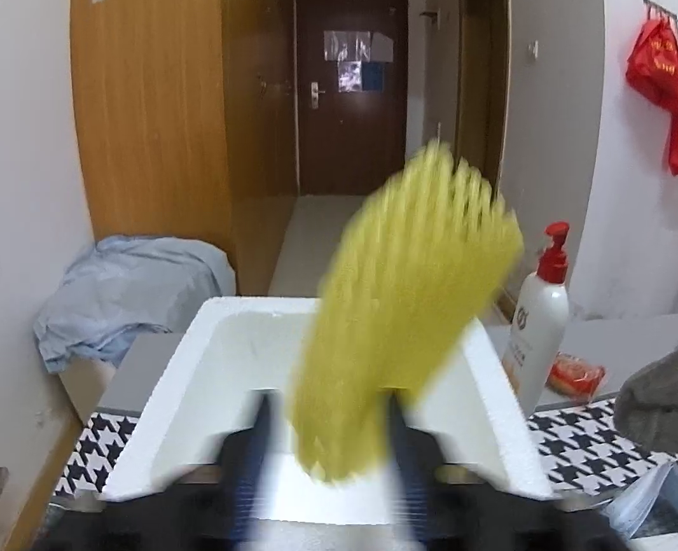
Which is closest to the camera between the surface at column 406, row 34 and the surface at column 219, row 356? surface at column 219, row 356
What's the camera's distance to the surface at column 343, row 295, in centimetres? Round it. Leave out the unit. 10
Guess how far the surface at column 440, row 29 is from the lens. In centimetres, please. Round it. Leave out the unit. 269
